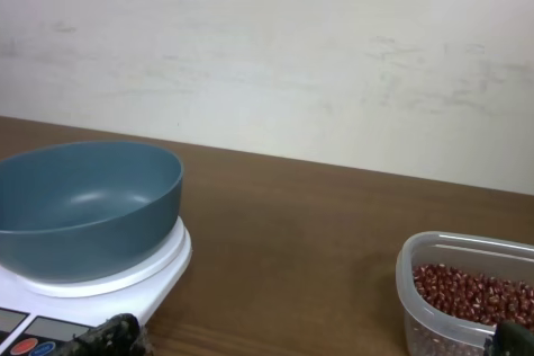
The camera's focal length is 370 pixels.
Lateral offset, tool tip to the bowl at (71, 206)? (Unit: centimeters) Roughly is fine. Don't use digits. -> Left by twenty-six centimetres
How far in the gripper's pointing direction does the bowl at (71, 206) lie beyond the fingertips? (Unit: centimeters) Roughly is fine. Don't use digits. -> Twenty-six centimetres
